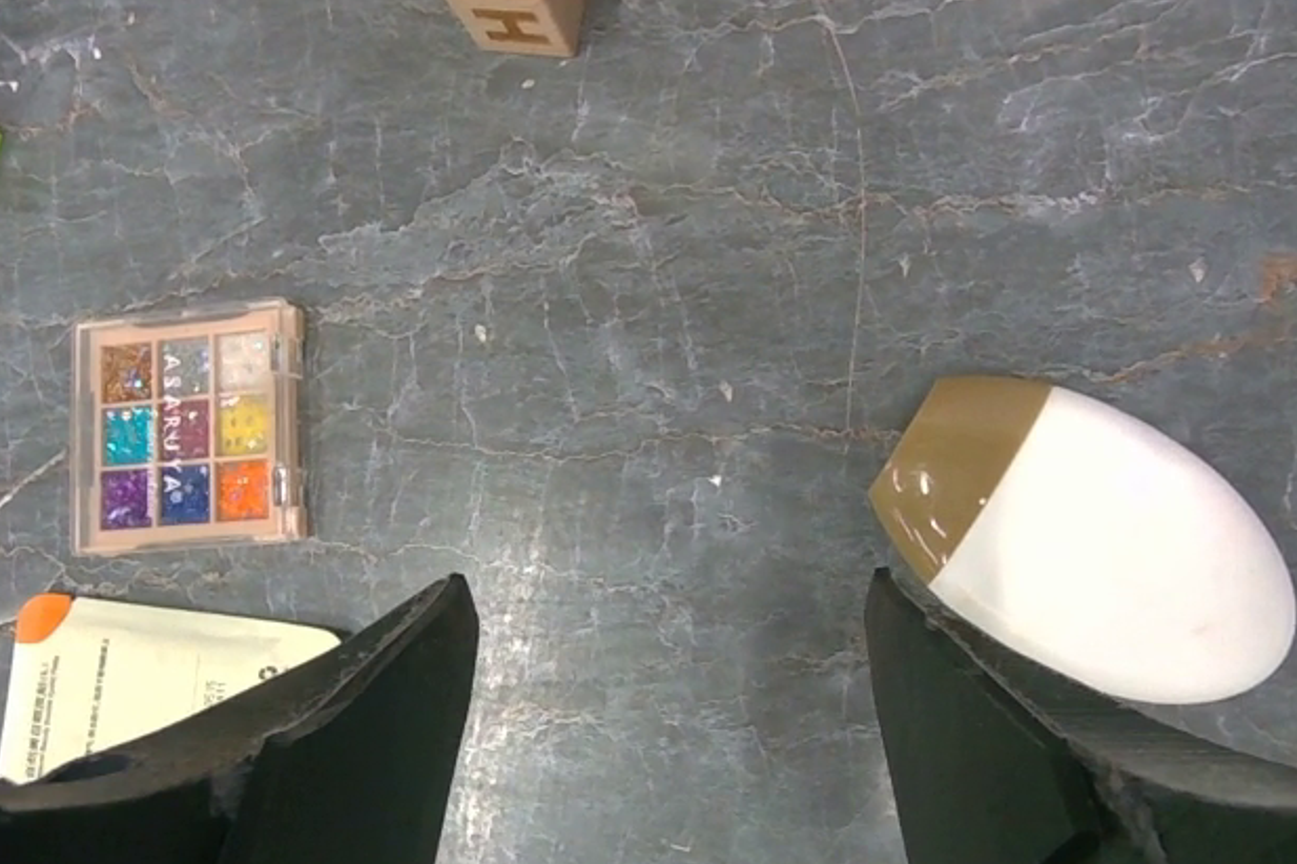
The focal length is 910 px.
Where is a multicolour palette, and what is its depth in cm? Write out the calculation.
Position in the image: (183, 448)
Edges: (185, 311), (190, 544)
Apparent size = √((190 − 185)² + (544 − 311)²) = 233 px
True size ≈ 7.0 cm
Depth = focal length × true size / apparent size = 910 × 7.0 / 233 = 27.3 cm
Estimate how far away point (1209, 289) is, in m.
0.228
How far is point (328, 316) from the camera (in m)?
0.268
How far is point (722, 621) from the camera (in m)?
0.242
